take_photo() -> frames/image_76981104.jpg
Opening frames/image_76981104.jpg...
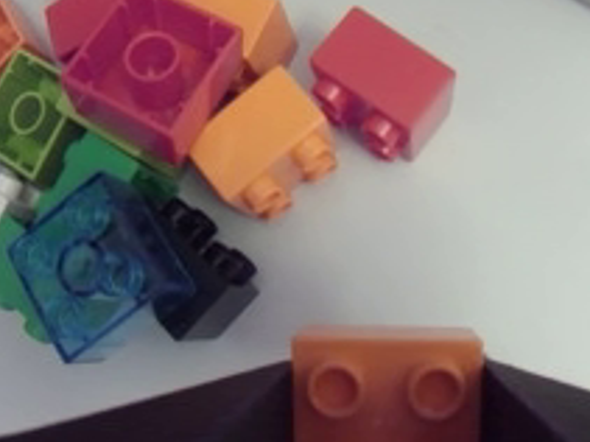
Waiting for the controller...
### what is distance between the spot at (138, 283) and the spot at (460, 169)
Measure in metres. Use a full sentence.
Going straight from the spot at (138, 283) to the spot at (460, 169) covers 0.093m.

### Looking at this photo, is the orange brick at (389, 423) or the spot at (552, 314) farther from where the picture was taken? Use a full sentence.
Between the orange brick at (389, 423) and the spot at (552, 314), the greater distance from the camera belongs to the spot at (552, 314).

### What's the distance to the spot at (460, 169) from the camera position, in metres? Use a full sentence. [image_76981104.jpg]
From the look of it, the spot at (460, 169) is 0.173m from the camera.

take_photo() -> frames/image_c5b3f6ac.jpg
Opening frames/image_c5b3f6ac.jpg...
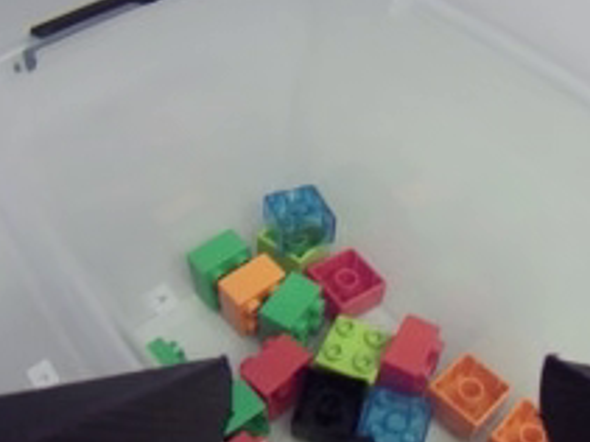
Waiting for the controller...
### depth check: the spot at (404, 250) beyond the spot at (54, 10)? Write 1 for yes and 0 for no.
0

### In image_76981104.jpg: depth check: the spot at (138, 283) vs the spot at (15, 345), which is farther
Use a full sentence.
Comparing the spot at (138, 283) with the spot at (15, 345), the object at greater depth is the spot at (15, 345).

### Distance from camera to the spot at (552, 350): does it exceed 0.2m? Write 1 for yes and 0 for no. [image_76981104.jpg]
0

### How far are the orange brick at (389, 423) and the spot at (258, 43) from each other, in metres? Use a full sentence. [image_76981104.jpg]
The estimated distance from the spot at (258, 43) to the orange brick at (389, 423) is 0.103m.

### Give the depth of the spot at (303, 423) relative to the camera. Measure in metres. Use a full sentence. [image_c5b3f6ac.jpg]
The distance from the camera to the spot at (303, 423) comes out to 0.291m.

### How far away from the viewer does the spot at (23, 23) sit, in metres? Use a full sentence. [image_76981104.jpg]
The camera depth at the spot at (23, 23) is 0.197m.

